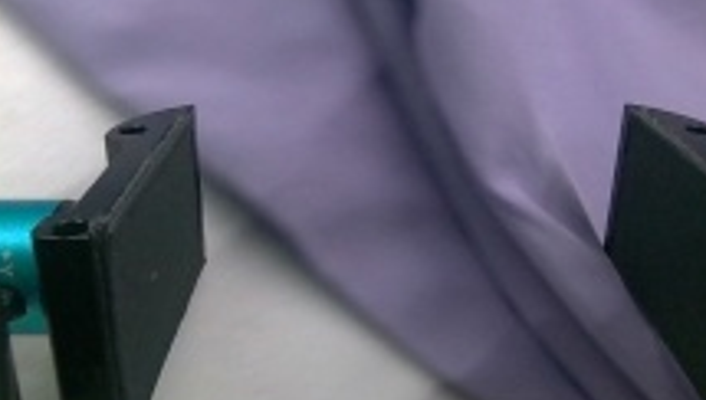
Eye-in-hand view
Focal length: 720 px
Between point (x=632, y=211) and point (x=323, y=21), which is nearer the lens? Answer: point (x=632, y=211)
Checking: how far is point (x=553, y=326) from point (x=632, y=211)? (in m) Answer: roughly 0.018 metres
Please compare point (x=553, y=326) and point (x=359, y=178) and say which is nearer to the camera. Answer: point (x=553, y=326)
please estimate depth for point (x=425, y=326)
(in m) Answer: roughly 0.110 metres
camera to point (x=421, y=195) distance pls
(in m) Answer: roughly 0.100 metres
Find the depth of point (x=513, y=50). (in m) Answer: roughly 0.112 metres
